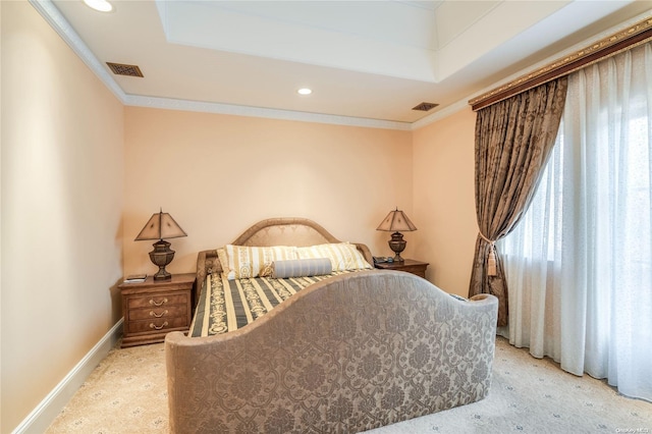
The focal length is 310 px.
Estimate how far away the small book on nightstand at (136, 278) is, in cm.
305.8
